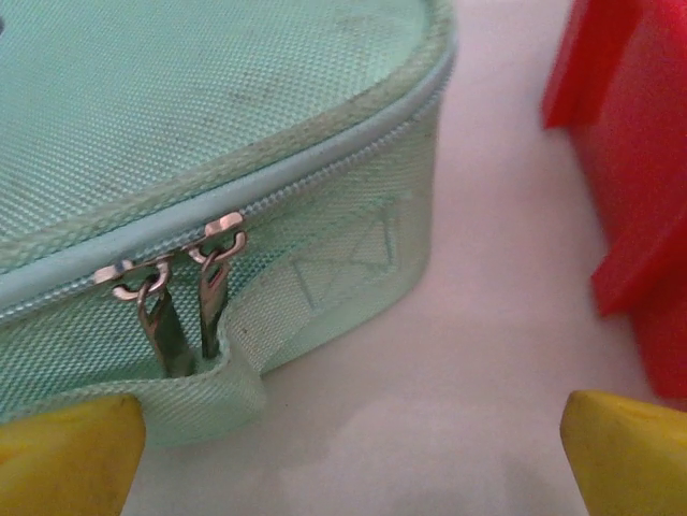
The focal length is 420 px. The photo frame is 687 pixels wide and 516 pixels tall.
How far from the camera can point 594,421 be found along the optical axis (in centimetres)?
8.2

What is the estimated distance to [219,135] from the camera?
8.0 cm

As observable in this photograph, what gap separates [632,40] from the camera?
4.54 inches

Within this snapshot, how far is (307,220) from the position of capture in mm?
93

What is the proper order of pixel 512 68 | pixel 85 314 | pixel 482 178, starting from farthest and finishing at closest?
1. pixel 512 68
2. pixel 482 178
3. pixel 85 314

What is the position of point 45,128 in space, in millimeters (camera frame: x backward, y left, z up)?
(-92, 66, 28)

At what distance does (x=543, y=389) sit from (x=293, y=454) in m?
0.080

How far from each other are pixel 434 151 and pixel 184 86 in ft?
0.201

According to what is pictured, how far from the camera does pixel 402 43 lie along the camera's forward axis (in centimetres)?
8.6

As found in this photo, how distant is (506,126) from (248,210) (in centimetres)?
15.8

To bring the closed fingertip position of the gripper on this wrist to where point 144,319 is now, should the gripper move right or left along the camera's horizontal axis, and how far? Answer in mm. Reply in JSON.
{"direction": "left", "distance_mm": 40}

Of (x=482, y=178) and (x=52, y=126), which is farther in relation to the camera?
(x=482, y=178)

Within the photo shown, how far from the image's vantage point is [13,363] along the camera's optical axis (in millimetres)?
77

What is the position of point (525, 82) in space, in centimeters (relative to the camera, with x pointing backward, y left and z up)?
(-20.9, -9.1, 8.7)

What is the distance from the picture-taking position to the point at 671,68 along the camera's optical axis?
0.098 m

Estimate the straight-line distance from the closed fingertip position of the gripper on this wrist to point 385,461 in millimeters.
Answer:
43

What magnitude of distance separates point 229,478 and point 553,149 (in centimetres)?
17.9

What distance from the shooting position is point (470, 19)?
9.69 inches

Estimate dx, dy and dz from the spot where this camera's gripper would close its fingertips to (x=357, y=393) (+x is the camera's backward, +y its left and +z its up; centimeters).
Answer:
(-4.4, -0.3, -1.0)

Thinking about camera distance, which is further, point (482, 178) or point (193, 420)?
point (482, 178)

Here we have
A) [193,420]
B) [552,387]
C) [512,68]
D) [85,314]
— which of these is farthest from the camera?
[512,68]

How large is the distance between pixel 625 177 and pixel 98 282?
0.144 meters

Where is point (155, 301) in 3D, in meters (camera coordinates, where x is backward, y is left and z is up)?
(-0.083, 0.037, -0.009)

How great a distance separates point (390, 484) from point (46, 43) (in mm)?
159

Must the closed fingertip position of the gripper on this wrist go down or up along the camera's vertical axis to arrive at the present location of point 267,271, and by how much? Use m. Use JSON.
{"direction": "up", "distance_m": 0.032}

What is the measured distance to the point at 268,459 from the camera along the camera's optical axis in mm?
131
